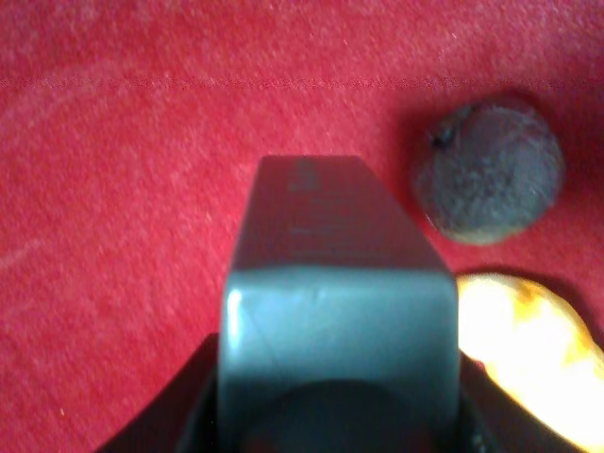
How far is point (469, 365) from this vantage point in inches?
3.88

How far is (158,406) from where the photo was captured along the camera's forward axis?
84mm

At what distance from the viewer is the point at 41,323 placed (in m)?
0.318

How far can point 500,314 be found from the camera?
10.22 inches

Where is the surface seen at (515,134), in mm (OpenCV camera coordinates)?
(79, -33, 214)

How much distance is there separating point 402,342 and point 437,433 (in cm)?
1.5

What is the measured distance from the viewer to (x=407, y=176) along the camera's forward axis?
0.274 meters

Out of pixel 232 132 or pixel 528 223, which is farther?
pixel 232 132

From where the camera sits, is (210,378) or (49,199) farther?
(49,199)

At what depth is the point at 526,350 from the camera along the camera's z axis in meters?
0.255

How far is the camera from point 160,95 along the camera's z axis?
0.273 meters

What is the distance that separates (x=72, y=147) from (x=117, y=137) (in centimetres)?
2.4

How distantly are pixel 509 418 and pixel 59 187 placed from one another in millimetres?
264

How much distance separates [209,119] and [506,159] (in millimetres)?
137

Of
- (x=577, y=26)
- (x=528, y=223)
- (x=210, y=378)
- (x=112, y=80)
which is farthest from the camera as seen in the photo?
(x=112, y=80)

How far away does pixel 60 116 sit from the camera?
28.1cm

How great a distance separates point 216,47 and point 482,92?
0.122 metres

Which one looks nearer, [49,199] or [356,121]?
[356,121]

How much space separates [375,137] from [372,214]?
0.161 m

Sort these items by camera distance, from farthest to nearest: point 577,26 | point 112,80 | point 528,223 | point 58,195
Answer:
1. point 58,195
2. point 112,80
3. point 577,26
4. point 528,223

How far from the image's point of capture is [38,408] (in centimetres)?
33.5

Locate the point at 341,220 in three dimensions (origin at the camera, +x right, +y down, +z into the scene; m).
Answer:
(0.008, -0.001, 0.111)

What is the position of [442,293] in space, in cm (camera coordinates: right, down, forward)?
(2.1, 1.1, 8.6)
